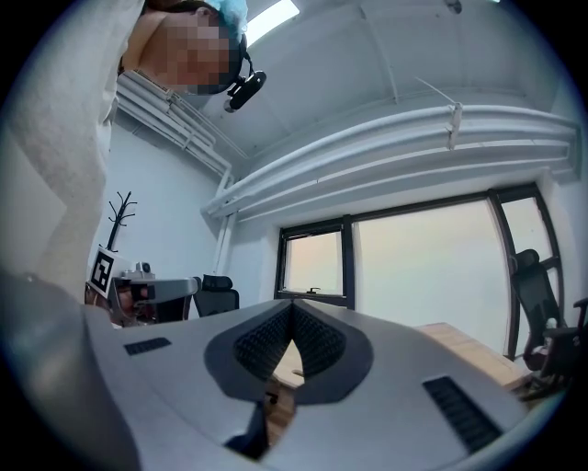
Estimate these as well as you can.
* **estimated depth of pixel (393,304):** 0.99 meters
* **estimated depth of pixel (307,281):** 1.57 meters
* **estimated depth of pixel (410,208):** 1.13 meters
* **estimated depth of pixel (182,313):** 0.18 meters
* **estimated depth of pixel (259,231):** 1.83 meters
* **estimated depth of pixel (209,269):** 2.02 meters
